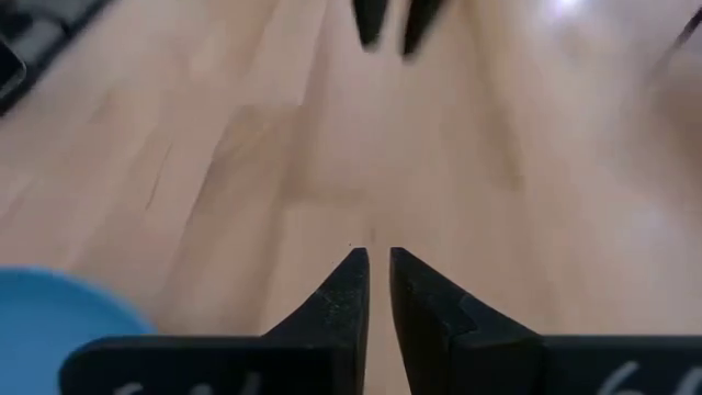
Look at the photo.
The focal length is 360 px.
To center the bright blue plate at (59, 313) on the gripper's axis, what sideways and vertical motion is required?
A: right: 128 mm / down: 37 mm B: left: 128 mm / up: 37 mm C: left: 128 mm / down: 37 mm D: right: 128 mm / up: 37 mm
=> C
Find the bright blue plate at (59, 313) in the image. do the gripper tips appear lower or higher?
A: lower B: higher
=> B
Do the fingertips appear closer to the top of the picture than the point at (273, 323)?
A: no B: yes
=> B
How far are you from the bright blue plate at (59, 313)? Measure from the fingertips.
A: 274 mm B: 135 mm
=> B
